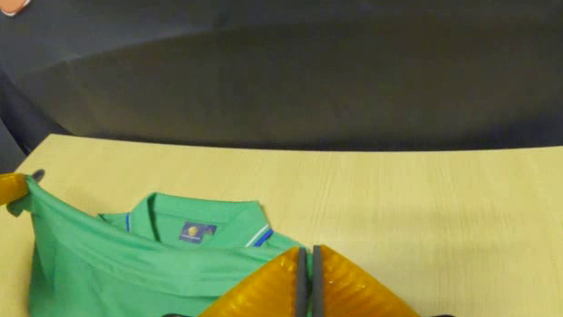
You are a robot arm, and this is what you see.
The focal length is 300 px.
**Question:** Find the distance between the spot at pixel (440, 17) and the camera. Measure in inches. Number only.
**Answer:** 7.6

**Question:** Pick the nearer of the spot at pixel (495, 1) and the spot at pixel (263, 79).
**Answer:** spot at pixel (495, 1)

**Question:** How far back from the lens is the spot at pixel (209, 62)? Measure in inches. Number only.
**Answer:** 11.7

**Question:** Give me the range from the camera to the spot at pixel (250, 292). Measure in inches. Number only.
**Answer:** 4.0

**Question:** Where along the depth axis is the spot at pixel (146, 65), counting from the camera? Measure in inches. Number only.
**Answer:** 12.7

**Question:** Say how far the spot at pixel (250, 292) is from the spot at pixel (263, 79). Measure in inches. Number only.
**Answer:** 9.8

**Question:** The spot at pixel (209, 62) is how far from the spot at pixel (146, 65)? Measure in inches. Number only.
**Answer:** 3.8

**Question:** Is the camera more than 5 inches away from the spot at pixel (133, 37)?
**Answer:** Yes

